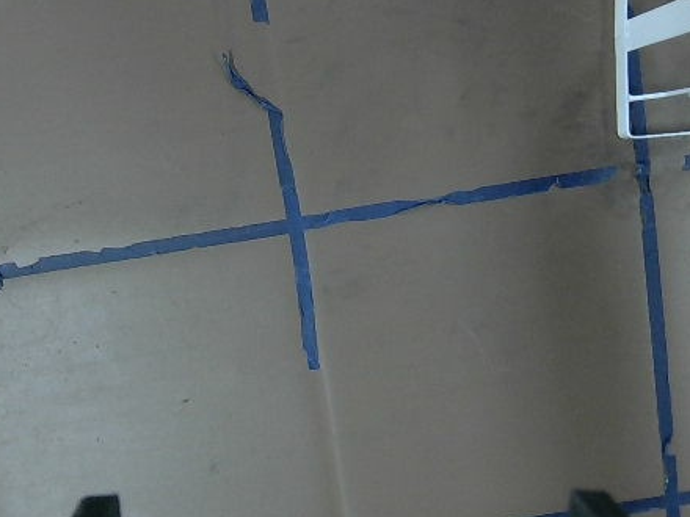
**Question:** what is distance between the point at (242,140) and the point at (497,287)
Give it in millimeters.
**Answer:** Approximately 202mm.

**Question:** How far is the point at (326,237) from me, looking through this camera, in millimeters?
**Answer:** Approximately 492mm.

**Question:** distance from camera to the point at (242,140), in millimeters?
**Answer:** Approximately 478mm.

